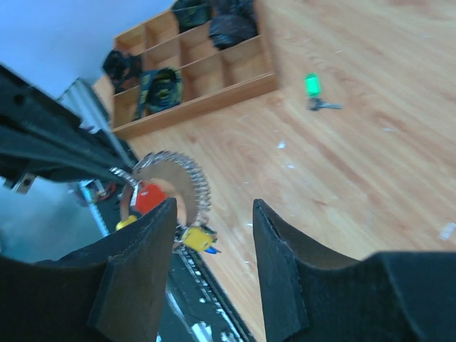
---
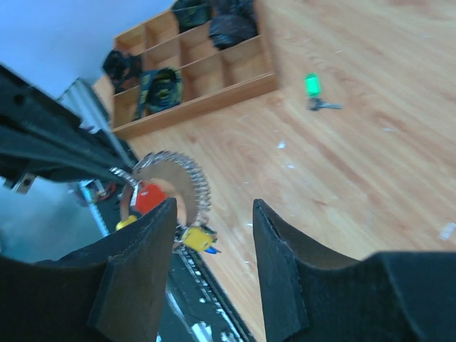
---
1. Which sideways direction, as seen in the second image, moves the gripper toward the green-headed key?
right
